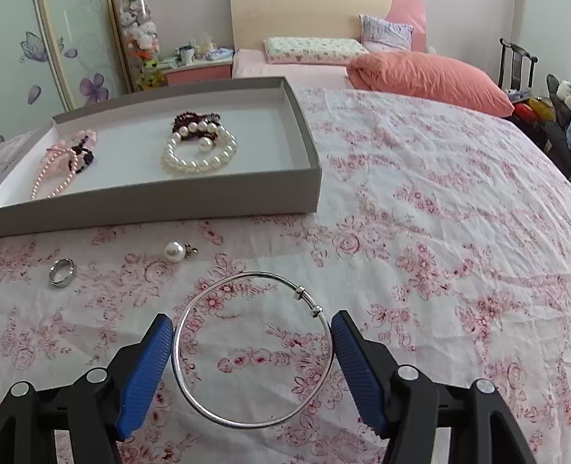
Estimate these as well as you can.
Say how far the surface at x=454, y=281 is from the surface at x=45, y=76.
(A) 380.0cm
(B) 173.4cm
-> (B) 173.4cm
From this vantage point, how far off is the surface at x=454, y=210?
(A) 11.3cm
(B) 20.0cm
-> (B) 20.0cm
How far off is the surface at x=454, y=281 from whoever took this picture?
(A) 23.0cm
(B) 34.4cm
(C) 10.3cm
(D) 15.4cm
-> (D) 15.4cm
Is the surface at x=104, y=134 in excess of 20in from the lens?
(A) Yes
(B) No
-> (B) No
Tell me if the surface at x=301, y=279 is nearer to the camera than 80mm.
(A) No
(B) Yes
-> (A) No
